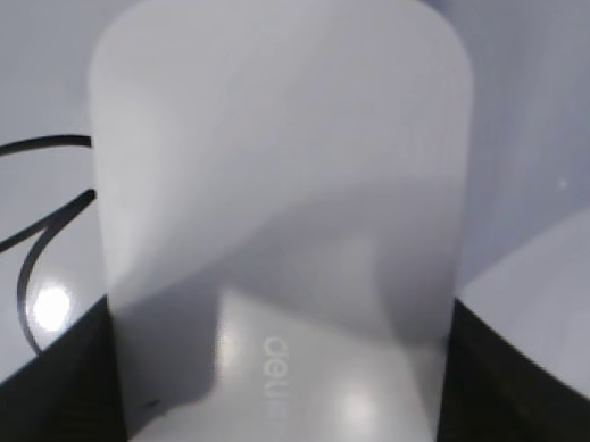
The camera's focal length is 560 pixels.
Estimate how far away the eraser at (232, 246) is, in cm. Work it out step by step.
Actual span ≈ 6.0 cm
Edge pixels: (104, 246), (458, 246)
Span in the image = 458 − 104 = 354 px
Depth = focal length × actual span ÷ span in the image = 560 × 6.0 ÷ 354 = 9.5 cm
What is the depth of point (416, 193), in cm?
9.1
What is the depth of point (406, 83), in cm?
8.6
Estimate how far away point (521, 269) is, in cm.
16.1
